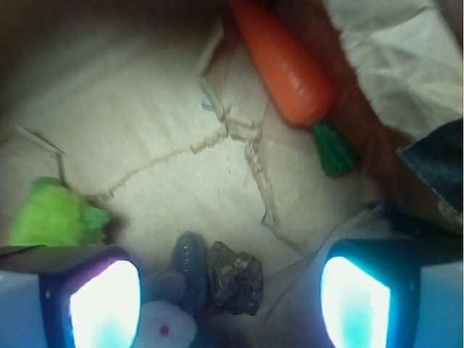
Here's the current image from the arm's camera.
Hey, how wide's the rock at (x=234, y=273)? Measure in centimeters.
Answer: Best guess: 2.7 centimeters.
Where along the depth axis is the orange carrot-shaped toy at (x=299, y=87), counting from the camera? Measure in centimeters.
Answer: Its depth is about 12.2 centimeters.
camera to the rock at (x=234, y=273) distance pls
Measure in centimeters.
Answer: I'd say 11.5 centimeters.
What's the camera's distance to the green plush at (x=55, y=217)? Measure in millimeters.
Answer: Its depth is about 104 millimeters.
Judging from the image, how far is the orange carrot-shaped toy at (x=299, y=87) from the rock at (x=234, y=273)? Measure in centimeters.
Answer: That's roughly 9.9 centimeters.
